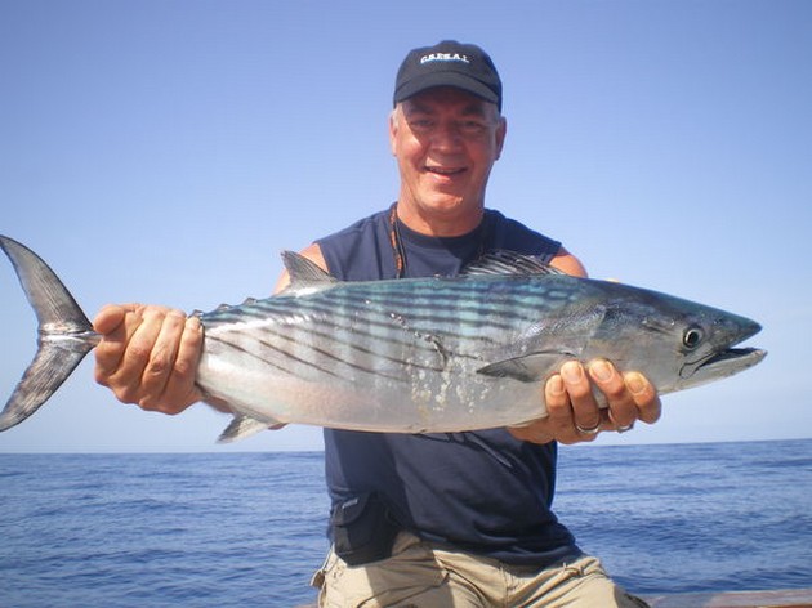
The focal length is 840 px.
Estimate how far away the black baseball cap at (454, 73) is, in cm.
124.0
